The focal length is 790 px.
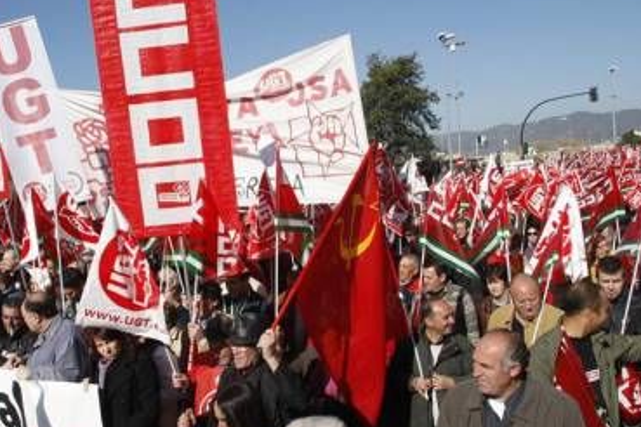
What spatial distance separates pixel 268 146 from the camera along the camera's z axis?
969 centimetres

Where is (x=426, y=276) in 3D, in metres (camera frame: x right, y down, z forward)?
(0.94, 0.57, 7.06)

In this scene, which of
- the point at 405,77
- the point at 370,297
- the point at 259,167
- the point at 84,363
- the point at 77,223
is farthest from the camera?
the point at 405,77

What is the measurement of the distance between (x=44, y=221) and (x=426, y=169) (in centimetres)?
2419

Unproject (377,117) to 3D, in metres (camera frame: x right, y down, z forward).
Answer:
(3.31, -5.60, 46.12)

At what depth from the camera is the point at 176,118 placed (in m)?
5.82

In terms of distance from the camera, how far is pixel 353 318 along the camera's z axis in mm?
4261

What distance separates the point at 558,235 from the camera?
21.4ft

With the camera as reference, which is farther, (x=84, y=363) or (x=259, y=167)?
(x=259, y=167)

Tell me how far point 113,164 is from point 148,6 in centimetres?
119

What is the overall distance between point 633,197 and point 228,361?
13.6 metres

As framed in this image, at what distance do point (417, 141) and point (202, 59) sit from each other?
41745 mm

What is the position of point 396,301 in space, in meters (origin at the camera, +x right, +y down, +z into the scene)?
(0.44, 0.50, 4.51)

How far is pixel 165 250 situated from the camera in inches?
305

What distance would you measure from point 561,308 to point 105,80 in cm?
357

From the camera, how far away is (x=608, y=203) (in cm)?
953

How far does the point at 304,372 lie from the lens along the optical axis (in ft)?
16.4

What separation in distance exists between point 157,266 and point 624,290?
634 cm

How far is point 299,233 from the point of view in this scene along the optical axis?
25.8 ft

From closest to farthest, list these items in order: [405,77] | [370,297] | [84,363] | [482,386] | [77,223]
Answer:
[482,386] < [370,297] < [84,363] < [77,223] < [405,77]

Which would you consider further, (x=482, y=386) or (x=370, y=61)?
(x=370, y=61)

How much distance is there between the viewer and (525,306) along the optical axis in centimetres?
513

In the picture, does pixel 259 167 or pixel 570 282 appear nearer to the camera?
pixel 570 282
